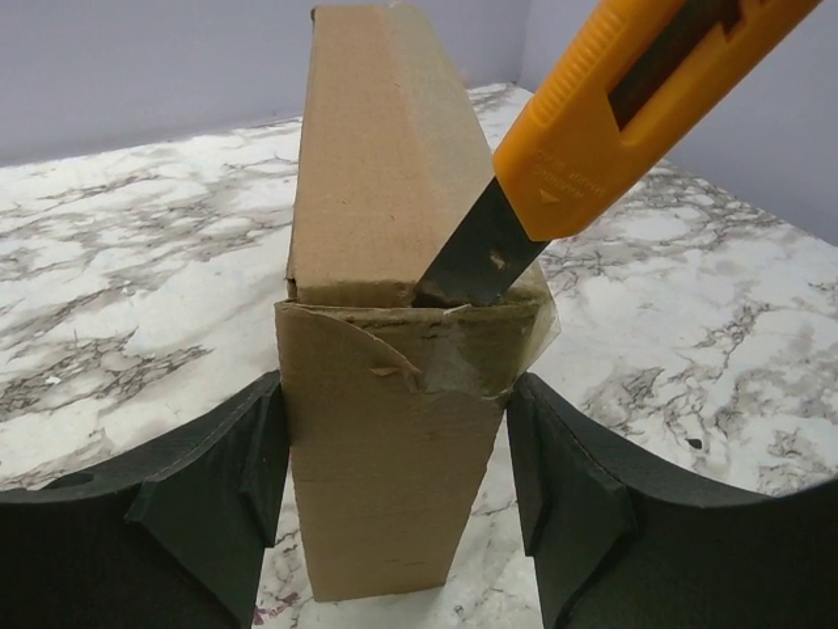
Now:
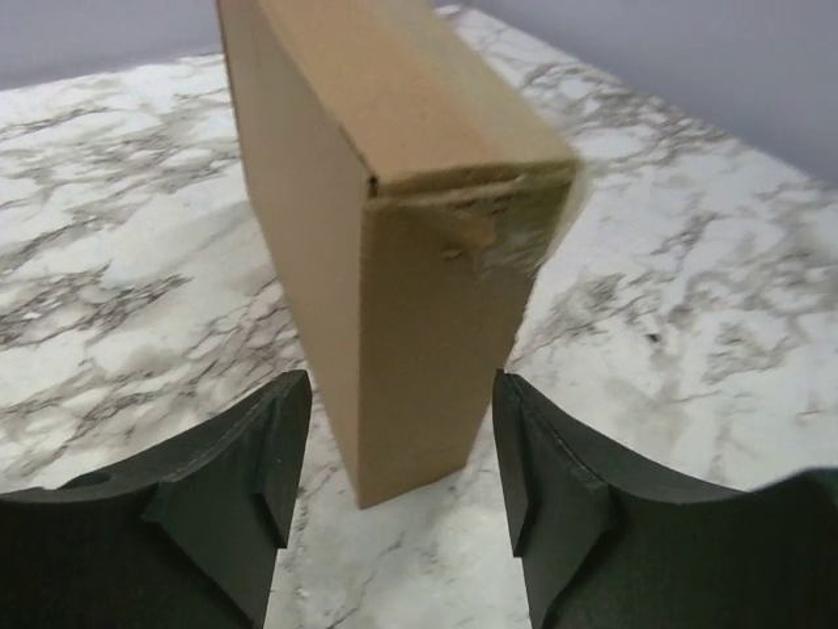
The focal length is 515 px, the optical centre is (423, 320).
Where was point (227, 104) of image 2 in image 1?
[271, 174]
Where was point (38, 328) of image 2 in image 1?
[57, 394]
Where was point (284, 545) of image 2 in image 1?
on the gripper
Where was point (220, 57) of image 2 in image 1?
[272, 129]
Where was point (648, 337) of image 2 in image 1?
[690, 442]
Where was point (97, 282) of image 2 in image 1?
[121, 349]
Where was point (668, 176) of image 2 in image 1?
[715, 261]
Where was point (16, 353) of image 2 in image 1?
[30, 419]
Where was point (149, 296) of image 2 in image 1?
[169, 367]
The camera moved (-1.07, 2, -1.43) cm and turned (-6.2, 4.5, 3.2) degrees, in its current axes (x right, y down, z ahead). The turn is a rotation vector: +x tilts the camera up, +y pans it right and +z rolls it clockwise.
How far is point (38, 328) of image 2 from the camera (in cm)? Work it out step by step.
In image 1: (57, 394)
Lens distortion: small
Without the rotation = (57, 394) rotated by (6.2, -4.5, -3.2) degrees = (1, 363)
Shift in x = 1 - 38 = -37 px
Pixels from centre = 1 - 423 = -422 px
Depth = (focal length * move right - pixels from centre * move ahead) / shift = (515 * (-1.07) - (-422) * (-1.43)) / (-37) = (-551.05 - 603.46) / (-37) = -1154.51 / (-37) = 31.2 cm
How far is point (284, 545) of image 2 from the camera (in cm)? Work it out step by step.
In image 1: it moves with the camera, so can't triangulate
Estimated depth ≈ 12.1 cm
